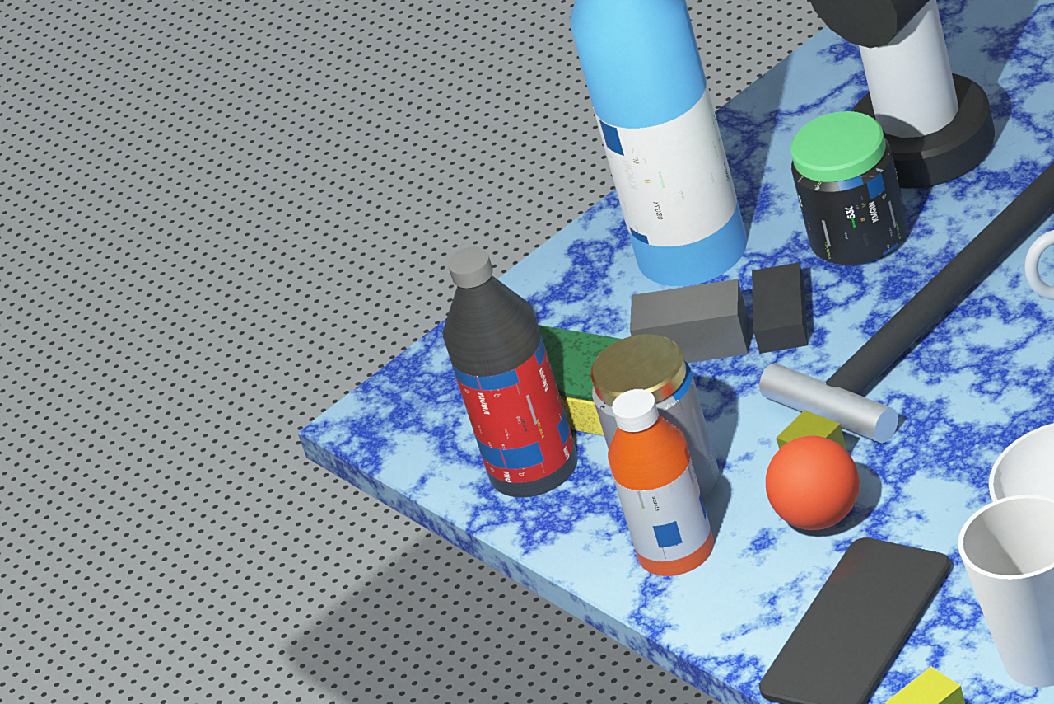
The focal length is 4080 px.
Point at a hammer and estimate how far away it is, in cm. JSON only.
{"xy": [907, 326], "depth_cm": 301.7}
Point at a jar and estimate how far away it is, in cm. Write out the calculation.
Location: (847, 189)
Edge pixels: (829, 114), (866, 263)
Size in pixels = √((866 − 829)² + (263 − 114)²) = 154 px
True size ≈ 11.7 cm
Depth = focal length × true size / size in pixels = 4080 × 11.7 / 154 = 310.0 cm
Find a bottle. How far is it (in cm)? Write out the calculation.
Location: (658, 488)
Edge pixels: (617, 493), (693, 471)
Size in pixels = √((693 − 617)² + (493 − 471)²) = 79 px
True size ≈ 5.5 cm
Depth = focal length × true size / size in pixels = 4080 × 5.5 / 79 = 284.1 cm
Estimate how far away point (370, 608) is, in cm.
404.1
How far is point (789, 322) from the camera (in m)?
3.053
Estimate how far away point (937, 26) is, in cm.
312.6
